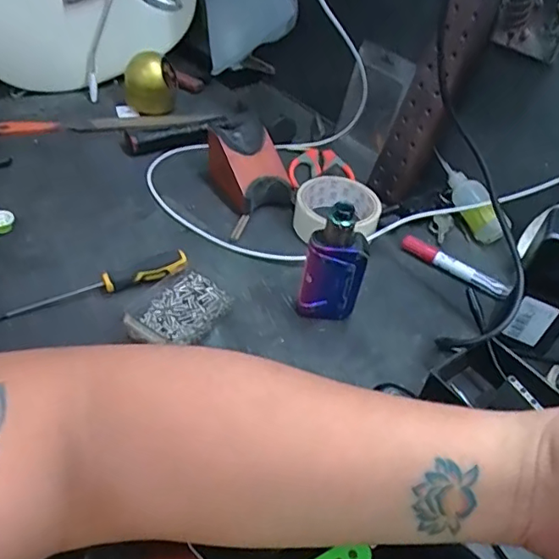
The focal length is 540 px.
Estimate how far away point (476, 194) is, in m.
0.60
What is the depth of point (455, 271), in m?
0.56
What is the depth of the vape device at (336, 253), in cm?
47.2
